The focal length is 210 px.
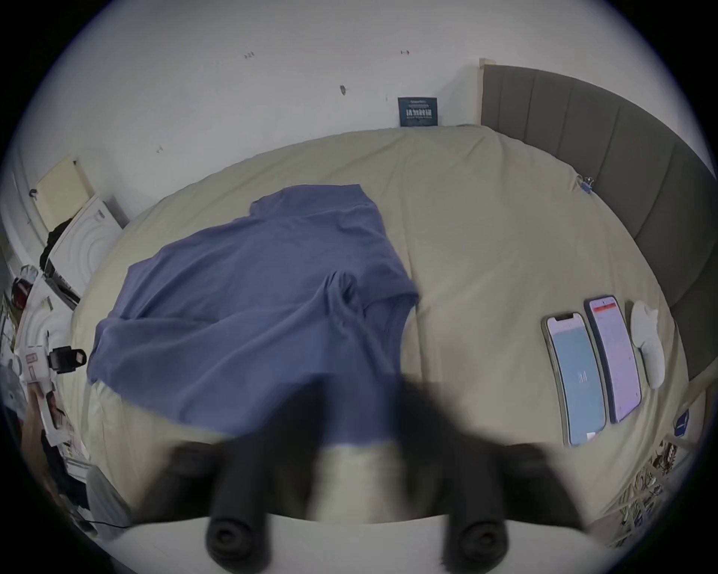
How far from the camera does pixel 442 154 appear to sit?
403mm

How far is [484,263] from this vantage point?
0.221m

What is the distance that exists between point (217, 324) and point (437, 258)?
10.75 inches

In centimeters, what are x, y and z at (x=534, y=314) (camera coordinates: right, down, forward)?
(18.9, 2.9, 17.6)

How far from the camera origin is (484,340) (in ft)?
0.571

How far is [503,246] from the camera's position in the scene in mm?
230

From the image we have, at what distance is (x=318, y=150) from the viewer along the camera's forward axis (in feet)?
1.769

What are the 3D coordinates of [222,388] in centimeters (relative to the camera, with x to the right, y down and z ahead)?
(-13.8, 10.2, 16.9)

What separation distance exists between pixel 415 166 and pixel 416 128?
1.477 feet

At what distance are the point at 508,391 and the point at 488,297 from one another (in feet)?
0.322

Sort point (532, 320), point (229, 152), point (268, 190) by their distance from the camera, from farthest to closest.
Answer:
point (229, 152), point (268, 190), point (532, 320)

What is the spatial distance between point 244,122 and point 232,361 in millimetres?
1007

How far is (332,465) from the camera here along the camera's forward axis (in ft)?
0.411

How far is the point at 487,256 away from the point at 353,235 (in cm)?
16.8

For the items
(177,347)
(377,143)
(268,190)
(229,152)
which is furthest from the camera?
(229,152)

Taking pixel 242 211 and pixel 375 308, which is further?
pixel 242 211

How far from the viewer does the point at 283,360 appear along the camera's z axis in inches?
7.21

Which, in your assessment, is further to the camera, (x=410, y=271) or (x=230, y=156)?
(x=230, y=156)

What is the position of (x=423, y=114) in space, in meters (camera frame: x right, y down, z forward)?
(0.284, -0.763, 0.706)

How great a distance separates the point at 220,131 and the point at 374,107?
0.704m

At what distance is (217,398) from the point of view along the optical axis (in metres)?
0.165

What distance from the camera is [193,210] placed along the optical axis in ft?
1.510
